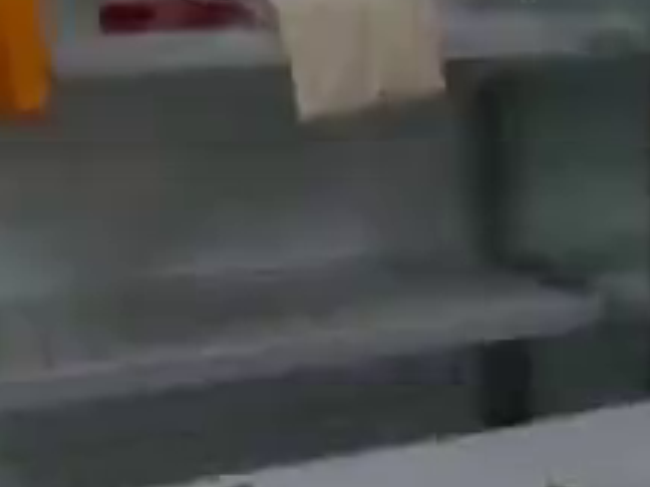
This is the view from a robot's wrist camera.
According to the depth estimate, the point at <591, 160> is 169 cm from the camera.
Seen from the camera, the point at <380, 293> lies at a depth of 140 cm.
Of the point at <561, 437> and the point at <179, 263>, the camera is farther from the point at <179, 263>.
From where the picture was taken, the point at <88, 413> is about 147 cm away.
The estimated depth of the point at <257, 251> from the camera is 156 cm.
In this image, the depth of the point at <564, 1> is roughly 157 cm.
